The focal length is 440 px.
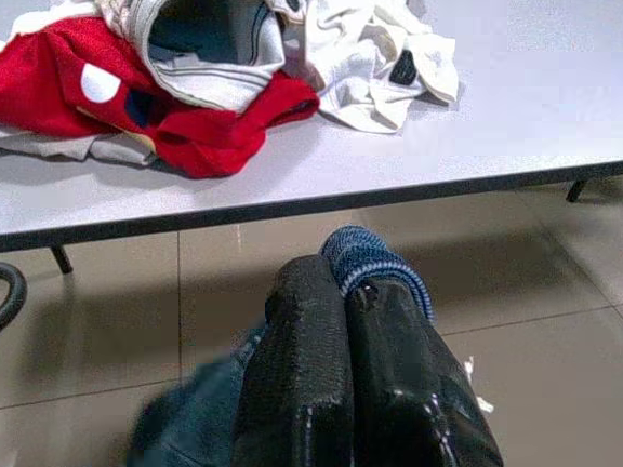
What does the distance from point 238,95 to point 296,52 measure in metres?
0.084

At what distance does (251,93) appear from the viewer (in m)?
0.320

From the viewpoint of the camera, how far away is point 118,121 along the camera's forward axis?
0.941 ft

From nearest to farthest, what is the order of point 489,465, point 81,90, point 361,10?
point 489,465, point 81,90, point 361,10

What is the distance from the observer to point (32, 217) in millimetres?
276

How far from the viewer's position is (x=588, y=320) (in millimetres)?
1029

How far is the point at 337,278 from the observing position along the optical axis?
0.084m

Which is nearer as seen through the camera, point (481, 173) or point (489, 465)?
point (489, 465)

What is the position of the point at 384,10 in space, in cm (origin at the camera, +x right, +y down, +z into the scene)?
(7.6, -23.4, 46.5)

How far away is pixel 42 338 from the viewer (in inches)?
35.36

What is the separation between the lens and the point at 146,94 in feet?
0.985

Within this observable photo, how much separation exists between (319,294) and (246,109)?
0.286 metres

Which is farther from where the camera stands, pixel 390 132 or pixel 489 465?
pixel 390 132

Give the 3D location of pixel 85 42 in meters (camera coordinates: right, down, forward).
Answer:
(-0.148, -0.125, 0.285)

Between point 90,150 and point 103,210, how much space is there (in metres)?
0.056

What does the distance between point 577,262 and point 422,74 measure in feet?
3.288

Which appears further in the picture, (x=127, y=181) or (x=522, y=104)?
(x=522, y=104)

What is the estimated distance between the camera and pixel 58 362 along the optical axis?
86.8 centimetres

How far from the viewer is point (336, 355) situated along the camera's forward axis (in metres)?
0.063

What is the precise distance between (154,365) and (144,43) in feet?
2.494

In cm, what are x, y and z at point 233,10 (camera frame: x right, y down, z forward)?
(-5.9, -16.6, 32.8)

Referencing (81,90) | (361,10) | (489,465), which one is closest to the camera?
(489,465)

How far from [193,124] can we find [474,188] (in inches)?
8.41
